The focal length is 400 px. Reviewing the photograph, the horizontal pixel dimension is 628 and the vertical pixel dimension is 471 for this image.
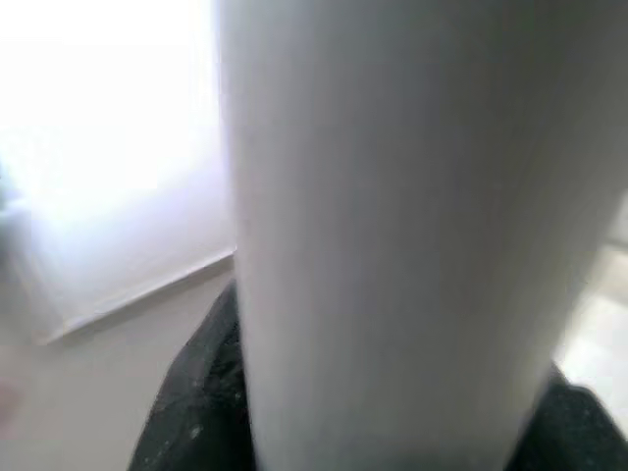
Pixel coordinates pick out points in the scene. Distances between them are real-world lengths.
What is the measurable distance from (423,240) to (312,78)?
0.023 metres

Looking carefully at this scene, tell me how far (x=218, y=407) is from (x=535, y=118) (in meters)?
0.058

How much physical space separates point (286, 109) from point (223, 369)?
0.042 meters

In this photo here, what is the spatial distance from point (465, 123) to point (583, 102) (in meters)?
0.013

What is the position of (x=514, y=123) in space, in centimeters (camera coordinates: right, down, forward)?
(2.2, -1.2, 4.2)

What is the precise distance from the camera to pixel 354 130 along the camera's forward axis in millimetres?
45

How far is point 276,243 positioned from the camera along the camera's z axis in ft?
0.177

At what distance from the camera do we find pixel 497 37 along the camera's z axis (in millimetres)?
40

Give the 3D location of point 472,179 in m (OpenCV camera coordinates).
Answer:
(0.018, -0.006, 0.045)

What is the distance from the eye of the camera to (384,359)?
5.4 centimetres

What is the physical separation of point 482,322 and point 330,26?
0.041m

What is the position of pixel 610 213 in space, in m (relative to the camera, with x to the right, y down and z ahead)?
(0.040, -0.003, 0.053)

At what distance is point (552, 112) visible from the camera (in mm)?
43

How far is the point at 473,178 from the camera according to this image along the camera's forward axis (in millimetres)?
44

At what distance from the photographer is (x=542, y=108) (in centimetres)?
4.2

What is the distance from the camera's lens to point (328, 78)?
0.044m

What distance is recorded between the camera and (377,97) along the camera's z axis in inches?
1.70
